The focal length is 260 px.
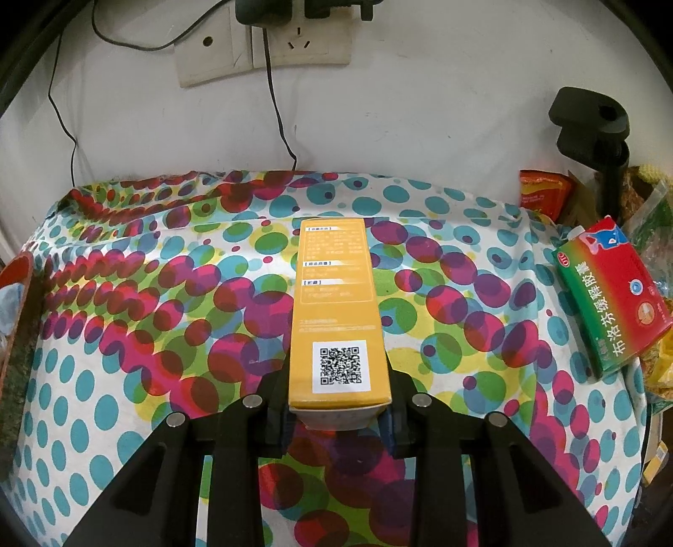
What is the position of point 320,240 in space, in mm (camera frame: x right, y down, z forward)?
(-7, -20, 111)

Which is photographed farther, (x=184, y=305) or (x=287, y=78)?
(x=287, y=78)

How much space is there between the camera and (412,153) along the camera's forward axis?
219 millimetres

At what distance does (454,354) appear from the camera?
5.03 inches

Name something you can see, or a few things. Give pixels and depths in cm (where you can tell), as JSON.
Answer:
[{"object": "spotted tabletop", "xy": [126, 336], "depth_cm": 13.2}, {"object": "wall", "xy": [421, 106], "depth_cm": 18.0}, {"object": "yellow box", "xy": [337, 311], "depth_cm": 8.9}, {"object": "red basin", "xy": [18, 268]}]

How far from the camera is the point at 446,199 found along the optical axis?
0.22 metres

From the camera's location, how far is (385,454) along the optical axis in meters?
0.10

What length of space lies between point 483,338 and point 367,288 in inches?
3.52

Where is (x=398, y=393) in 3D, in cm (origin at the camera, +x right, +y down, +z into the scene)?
(2.1, 3.6, 8.1)

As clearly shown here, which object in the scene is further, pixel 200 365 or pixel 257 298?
pixel 257 298

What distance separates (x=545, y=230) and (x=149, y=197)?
1.490ft

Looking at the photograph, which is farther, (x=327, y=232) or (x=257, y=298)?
(x=257, y=298)

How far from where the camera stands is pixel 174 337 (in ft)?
0.44

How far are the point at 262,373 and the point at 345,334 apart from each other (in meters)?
0.06

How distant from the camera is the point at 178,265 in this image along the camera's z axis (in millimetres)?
171

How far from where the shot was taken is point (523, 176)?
0.20 m

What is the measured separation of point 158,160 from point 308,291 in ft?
1.00

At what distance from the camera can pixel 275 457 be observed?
64 millimetres
